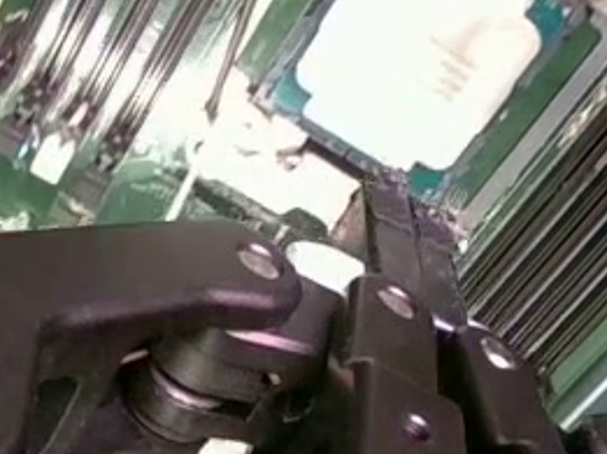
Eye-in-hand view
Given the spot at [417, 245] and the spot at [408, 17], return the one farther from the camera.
The spot at [408, 17].
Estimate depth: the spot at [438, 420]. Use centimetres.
9.5 centimetres.
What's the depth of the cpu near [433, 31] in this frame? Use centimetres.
20.3 centimetres.
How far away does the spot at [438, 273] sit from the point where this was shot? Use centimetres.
14.2 centimetres.
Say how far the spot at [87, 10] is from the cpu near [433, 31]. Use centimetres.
7.6 centimetres.
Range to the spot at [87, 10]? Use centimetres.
20.8 centimetres.
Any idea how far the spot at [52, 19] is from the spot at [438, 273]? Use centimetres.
11.4 centimetres.
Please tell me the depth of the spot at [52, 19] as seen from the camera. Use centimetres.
20.9 centimetres.
